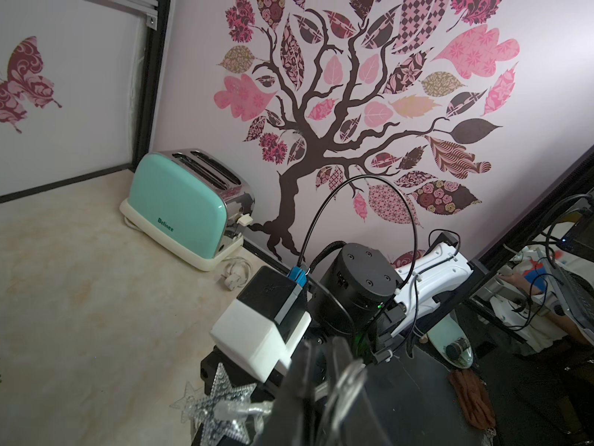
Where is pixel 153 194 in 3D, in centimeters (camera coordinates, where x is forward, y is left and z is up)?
(62.3, 33.6, 6.4)

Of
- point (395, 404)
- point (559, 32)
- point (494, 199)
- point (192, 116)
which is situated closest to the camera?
point (559, 32)

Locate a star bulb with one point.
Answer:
(221, 401)

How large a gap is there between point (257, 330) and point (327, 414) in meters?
0.079

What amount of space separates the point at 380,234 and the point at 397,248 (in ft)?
0.212

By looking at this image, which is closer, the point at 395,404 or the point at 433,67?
the point at 433,67

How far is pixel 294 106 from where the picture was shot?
0.641 meters

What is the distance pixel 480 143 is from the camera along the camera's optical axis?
1.715 ft

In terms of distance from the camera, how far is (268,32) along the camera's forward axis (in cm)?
59.6

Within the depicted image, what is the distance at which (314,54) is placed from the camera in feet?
1.895

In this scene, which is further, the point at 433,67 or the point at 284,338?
the point at 433,67

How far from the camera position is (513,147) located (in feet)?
1.651

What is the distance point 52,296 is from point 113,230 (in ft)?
0.594

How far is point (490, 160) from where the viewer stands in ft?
1.737

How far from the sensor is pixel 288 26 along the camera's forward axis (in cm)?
57.5

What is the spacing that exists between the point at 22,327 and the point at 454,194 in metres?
0.866

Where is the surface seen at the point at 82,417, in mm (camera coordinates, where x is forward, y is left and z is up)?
(398, 304, -261)

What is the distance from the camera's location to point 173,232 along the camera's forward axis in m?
0.631
